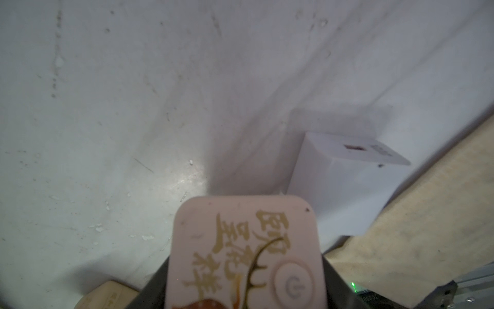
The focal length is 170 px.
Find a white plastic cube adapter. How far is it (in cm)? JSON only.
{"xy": [349, 173], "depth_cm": 8.5}
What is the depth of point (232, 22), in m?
0.08
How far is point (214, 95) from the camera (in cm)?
9.1
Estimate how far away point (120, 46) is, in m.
0.08
